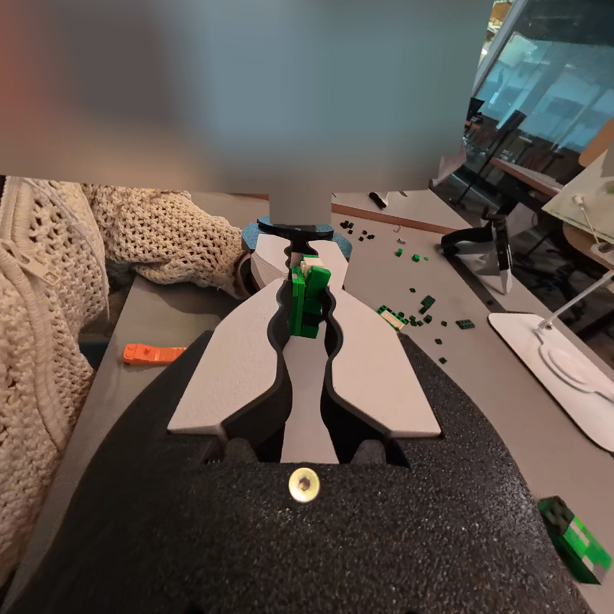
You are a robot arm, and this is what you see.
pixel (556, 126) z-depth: 355.7 centimetres
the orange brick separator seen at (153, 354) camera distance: 23.6 centimetres
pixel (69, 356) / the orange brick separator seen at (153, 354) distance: 5.7 centimetres
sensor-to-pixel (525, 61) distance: 386.0 centimetres
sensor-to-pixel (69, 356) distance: 19.1 centimetres
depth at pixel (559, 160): 349.3 centimetres
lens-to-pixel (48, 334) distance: 16.8 centimetres
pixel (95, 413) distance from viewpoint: 19.9 centimetres
